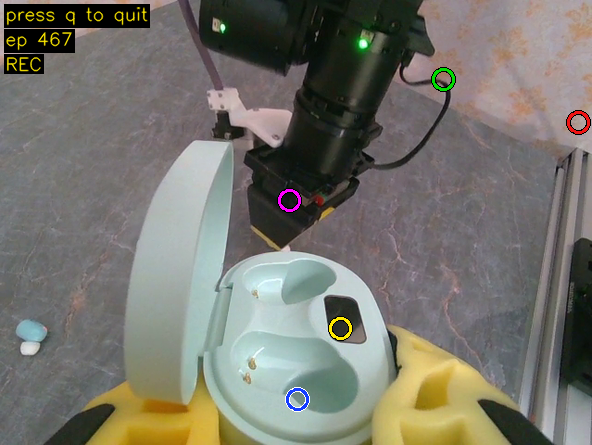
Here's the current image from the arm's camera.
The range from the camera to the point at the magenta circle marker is 27 cm.
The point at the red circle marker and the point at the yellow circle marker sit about 67 cm from each other.
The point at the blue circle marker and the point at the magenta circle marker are 21 cm apart.
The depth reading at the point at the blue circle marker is 8 cm.
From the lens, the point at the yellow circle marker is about 8 cm away.
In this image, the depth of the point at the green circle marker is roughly 63 cm.
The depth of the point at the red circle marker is 57 cm.
